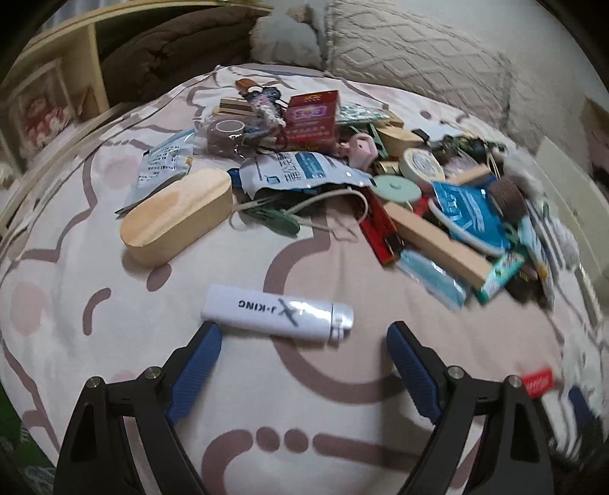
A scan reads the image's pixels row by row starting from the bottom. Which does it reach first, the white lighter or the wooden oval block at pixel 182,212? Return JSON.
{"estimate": "the white lighter"}
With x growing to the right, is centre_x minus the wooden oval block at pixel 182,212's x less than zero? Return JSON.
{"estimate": "no"}
